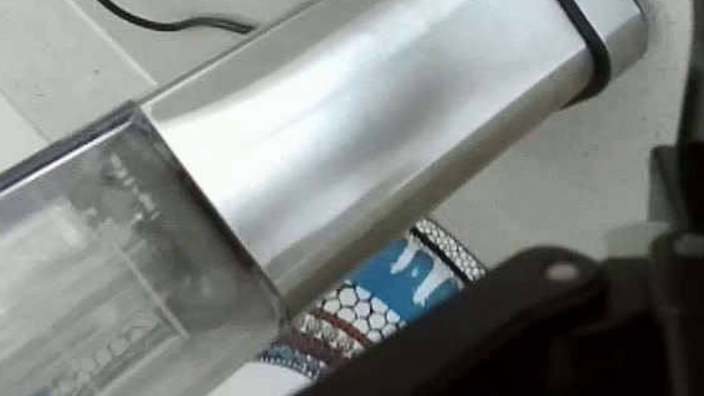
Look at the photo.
the point at (173, 21) z-depth ... 31 inches
the point at (204, 262) distance from lens ... 11 inches
camera range to the point at (442, 82) ... 13 inches
depth to the point at (50, 176) ... 11 inches
larger camera distance the point at (673, 63) or the point at (446, 265) ... The point at (446, 265)
the point at (50, 176) to the point at (446, 265) dist ... 15 inches
the point at (195, 221) depth ... 11 inches
spatial distance the point at (204, 262) to the point at (442, 82) ... 4 inches
